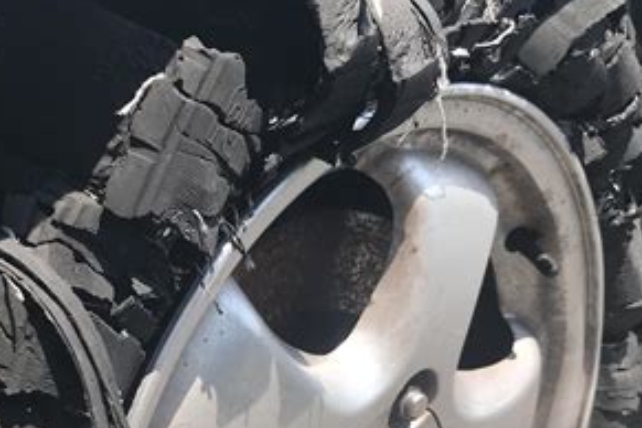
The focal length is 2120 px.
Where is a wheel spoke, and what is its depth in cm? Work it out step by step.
Position in the image: (420, 283)
Endpoints: (365, 411), (464, 166)
Size in pixels = √((464 - 365)² + (411 - 166)²) = 264 px
True size ≈ 14.0 cm
Distance from the camera = focal length × true size / size in pixels = 2120 × 14.0 / 264 = 112.4 cm
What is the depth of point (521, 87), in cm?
111.2
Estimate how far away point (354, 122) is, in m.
0.995
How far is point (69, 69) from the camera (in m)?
0.925
